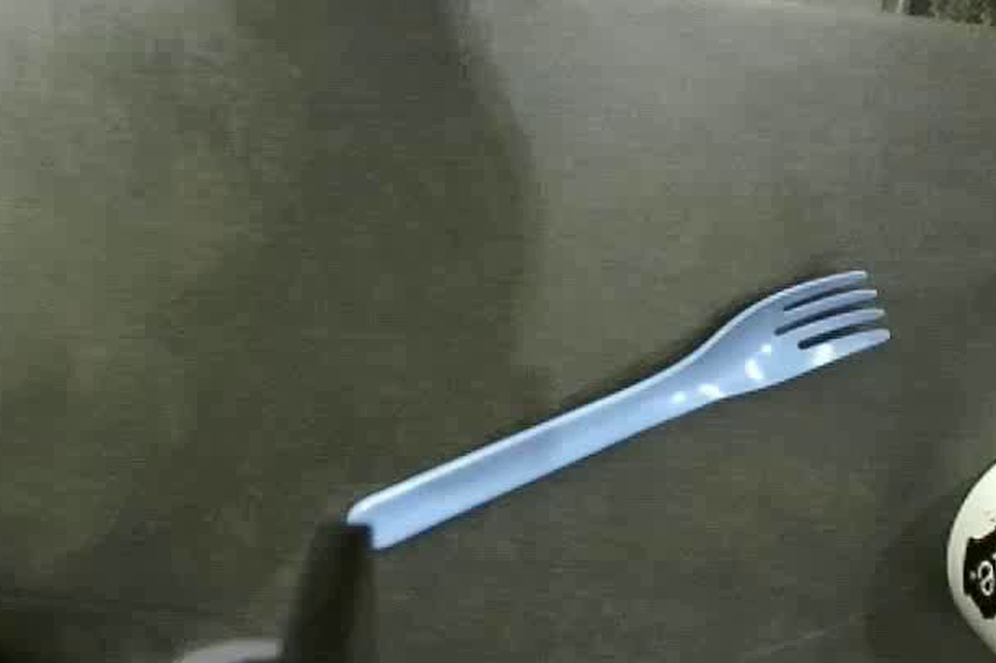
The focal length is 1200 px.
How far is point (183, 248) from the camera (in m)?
0.348
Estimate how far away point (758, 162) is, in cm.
34.8
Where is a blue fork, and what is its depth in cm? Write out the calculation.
Position in the image: (806, 326)
Endpoints: (349, 515), (873, 299)
Apparent size = √((873 - 349)² + (515 - 299)²) = 567 px
Real size ≈ 17.5 cm
Depth = focal length · real size / apparent size = 1200 · 17.5 / 567 = 37.0 cm
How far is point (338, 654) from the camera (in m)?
0.124
